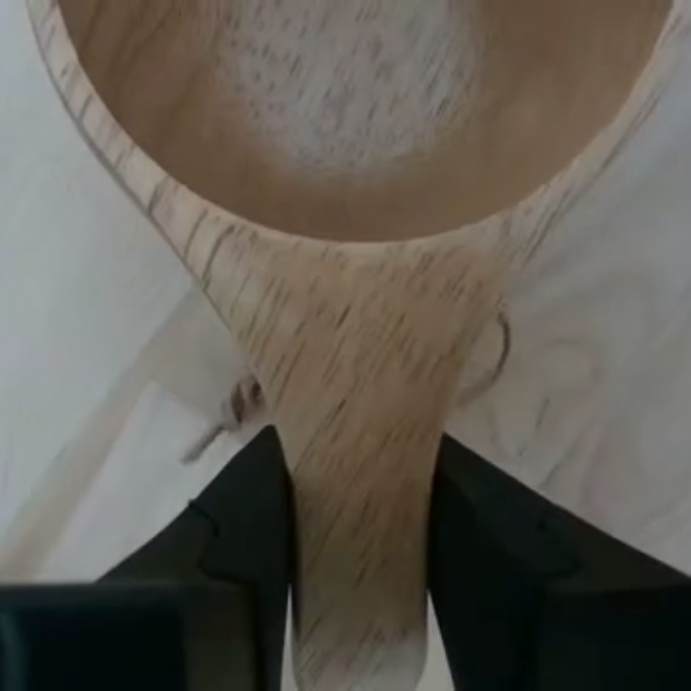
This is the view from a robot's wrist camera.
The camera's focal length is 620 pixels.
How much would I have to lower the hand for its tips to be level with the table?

1.3 in

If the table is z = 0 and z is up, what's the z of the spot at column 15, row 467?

0.0 in

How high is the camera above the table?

5.5 in

